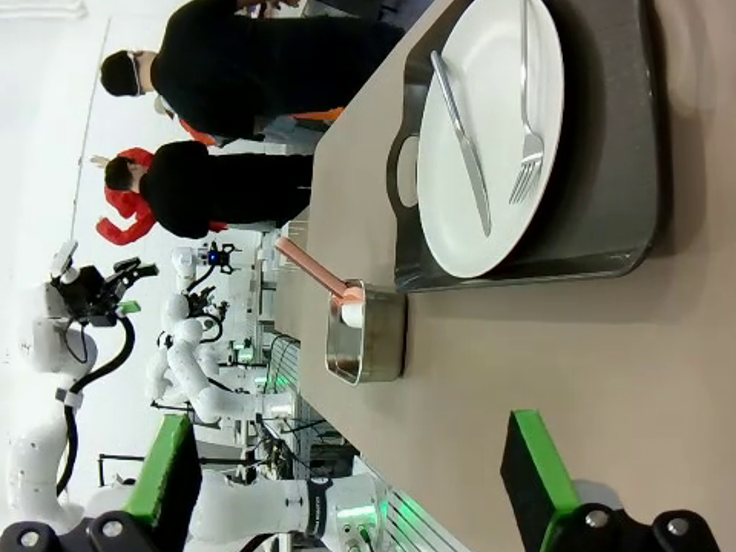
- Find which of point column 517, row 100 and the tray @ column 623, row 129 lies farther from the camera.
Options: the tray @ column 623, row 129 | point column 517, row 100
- point column 517, row 100
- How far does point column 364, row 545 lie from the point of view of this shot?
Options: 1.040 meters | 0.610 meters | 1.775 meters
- 1.040 meters
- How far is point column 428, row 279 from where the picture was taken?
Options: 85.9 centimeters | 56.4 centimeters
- 56.4 centimeters
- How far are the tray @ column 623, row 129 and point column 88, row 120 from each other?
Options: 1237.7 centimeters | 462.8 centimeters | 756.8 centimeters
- 462.8 centimeters
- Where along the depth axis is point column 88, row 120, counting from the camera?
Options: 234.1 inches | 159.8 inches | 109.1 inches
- 159.8 inches
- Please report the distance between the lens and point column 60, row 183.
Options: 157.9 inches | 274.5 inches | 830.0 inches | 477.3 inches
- 157.9 inches
